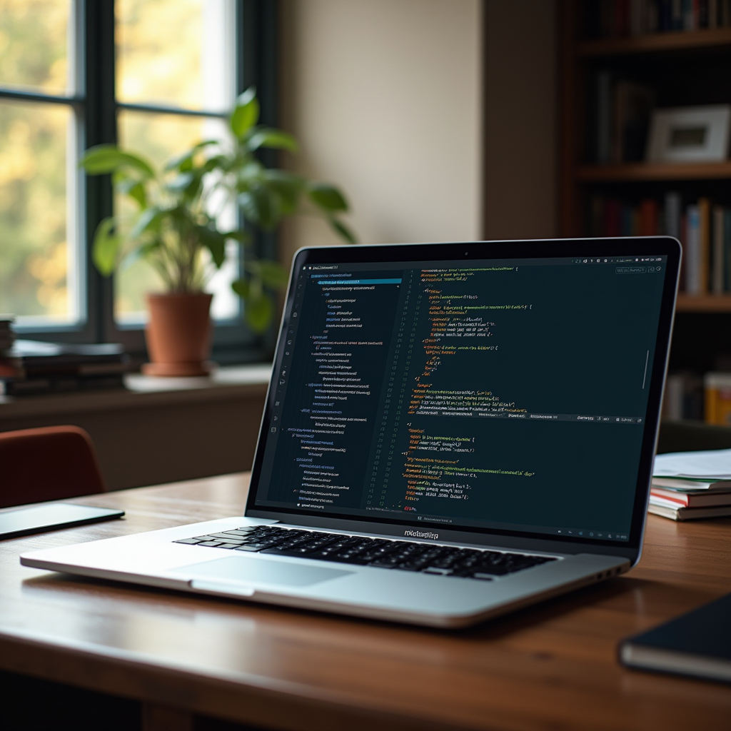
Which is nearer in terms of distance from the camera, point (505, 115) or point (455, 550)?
point (455, 550)

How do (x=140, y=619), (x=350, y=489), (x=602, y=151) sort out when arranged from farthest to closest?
(x=602, y=151) → (x=350, y=489) → (x=140, y=619)

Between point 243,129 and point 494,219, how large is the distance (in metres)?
0.78

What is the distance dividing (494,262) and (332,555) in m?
0.33

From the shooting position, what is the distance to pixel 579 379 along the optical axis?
958 mm

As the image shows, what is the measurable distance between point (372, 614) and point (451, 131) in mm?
2564

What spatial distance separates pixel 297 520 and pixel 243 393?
1.95 metres

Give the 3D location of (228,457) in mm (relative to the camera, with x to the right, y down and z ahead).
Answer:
(-387, 261, 3016)

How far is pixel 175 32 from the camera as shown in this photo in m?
3.23

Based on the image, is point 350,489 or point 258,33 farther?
point 258,33

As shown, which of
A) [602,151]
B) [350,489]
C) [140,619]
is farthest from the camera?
[602,151]

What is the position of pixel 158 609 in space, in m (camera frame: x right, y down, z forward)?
(-0.16, 0.19, 0.82)

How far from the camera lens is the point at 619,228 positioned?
3.48 meters

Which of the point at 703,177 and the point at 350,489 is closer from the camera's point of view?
the point at 350,489

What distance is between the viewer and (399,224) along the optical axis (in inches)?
130

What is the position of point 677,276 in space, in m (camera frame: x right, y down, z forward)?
(0.27, -0.08, 0.93)

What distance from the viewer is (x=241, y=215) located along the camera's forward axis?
349 centimetres

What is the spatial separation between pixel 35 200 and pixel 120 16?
1.98 feet

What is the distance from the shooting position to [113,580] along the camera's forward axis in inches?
35.5

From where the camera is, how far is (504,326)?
101cm

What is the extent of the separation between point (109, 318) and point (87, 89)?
0.63 m

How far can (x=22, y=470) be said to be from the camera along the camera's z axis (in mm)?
1483

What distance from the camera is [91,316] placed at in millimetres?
3004
